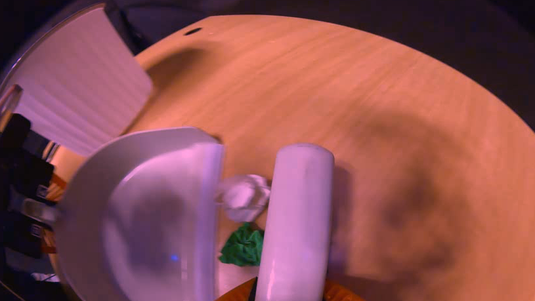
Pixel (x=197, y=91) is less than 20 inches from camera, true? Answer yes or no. Yes.
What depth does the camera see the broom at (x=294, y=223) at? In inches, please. About 4.1 inches.
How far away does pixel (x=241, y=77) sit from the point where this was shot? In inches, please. About 10.9 inches.
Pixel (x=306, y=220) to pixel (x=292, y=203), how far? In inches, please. About 0.5 inches.
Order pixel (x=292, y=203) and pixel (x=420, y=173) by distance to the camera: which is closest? Pixel (x=292, y=203).
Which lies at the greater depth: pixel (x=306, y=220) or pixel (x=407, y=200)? Pixel (x=407, y=200).
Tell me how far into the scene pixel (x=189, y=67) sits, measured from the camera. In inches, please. About 13.9 inches.
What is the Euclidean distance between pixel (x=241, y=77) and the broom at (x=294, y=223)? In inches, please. About 9.3 inches.
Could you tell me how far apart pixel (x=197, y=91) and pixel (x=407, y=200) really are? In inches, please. About 11.4 inches.
